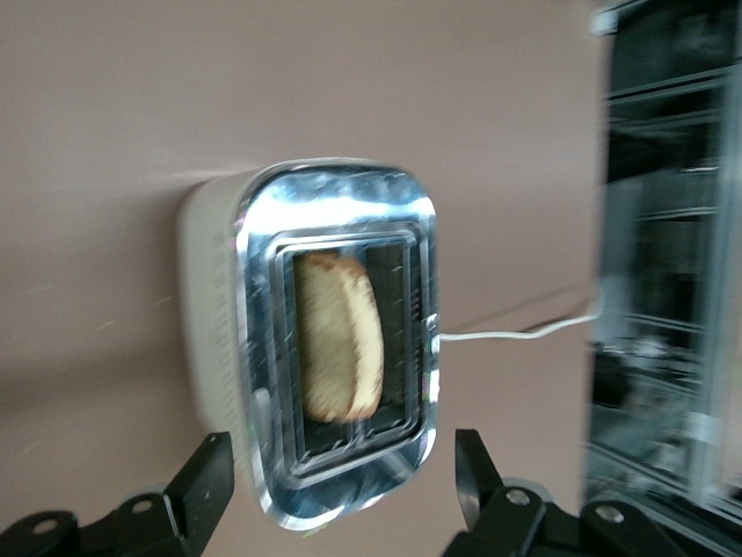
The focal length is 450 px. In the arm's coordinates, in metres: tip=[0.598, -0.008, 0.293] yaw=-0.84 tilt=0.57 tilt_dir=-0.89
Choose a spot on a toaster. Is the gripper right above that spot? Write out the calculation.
Toaster: at (215, 313)
Going straight down, the gripper lands at: (244, 358)
Offset right in the picture ≈ -0.002 m
Offset up in the picture ≈ 0.018 m
Picture right, in the arm's axes = (cos(yaw), sin(yaw)) = (cos(-0.84), sin(-0.84)) = (0.667, -0.745)
Picture up, in the arm's axes = (-sin(yaw), cos(yaw)) = (0.745, 0.667)
Move = offset right × picture right + offset up × picture up = -0.002 × (0.667, -0.745) + 0.018 × (0.745, 0.667) = (0.012, 0.013) m
New position = tip + move = (0.598, -0.008) + (0.012, 0.013) = (0.610, 0.005) m
Distance to move = √(0.012² + 0.013²) = 0.018 m
Lined up (within 0.02 m)? 0.018 < 0.02, so yes
